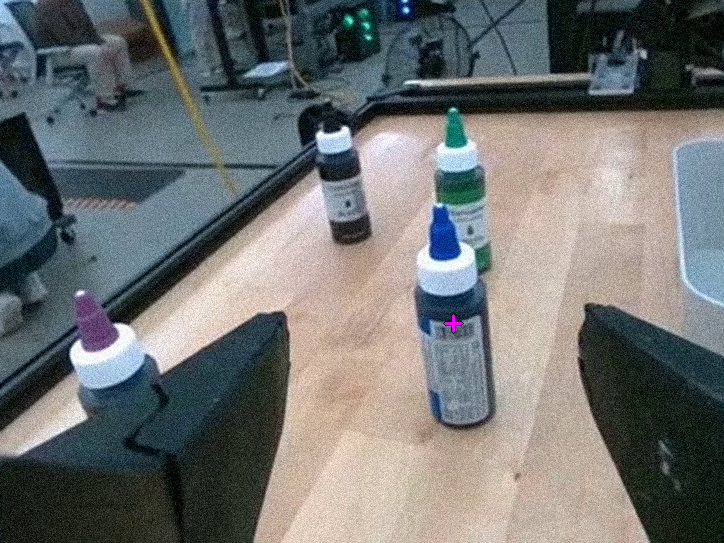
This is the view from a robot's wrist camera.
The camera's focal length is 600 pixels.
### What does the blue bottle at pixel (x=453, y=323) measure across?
About 3.5 cm

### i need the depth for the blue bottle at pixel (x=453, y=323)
About 27.6 cm

